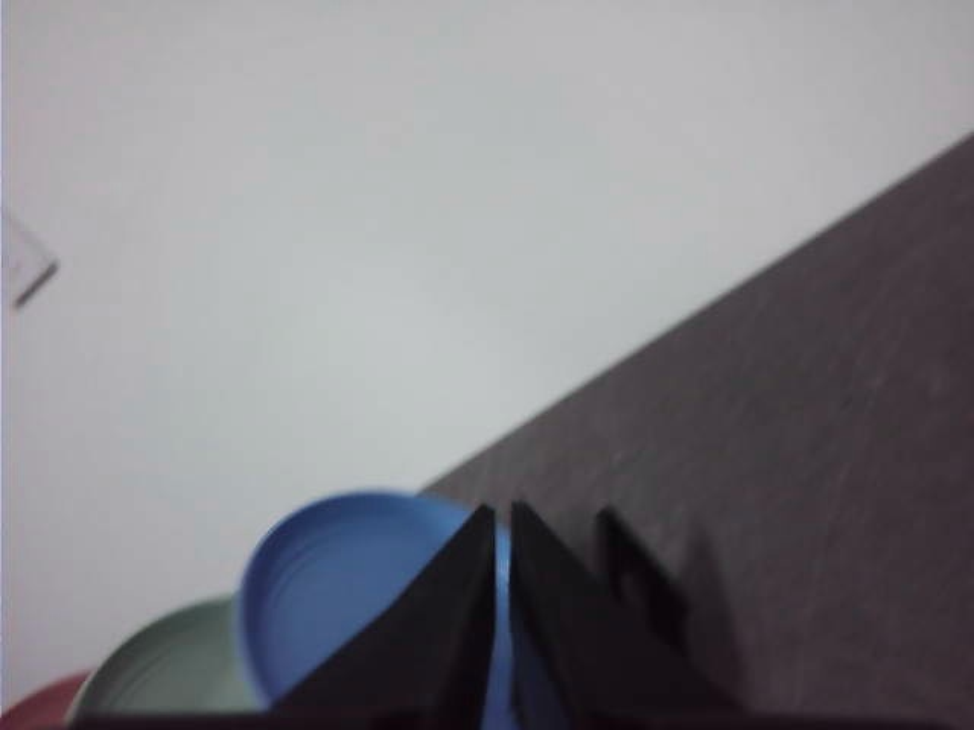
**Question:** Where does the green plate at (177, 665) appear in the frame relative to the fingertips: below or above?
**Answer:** In the frame, the green plate at (177, 665) is below the fingertips.

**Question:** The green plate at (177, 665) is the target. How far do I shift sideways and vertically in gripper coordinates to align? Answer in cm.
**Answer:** It's 20.1 cm left and 26.0 cm down.

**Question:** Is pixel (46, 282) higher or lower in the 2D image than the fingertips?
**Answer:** In the 2D image, pixel (46, 282) appears higher than the fingertips.

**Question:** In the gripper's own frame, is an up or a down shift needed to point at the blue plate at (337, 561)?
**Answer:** It's down in the gripper's frame.

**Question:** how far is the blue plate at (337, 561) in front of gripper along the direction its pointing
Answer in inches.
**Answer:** 8.2 in more.

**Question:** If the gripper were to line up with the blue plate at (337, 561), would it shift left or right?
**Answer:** Left, no doubt.

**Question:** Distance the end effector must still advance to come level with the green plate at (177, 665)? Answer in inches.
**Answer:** About 9.0 in, forward only.

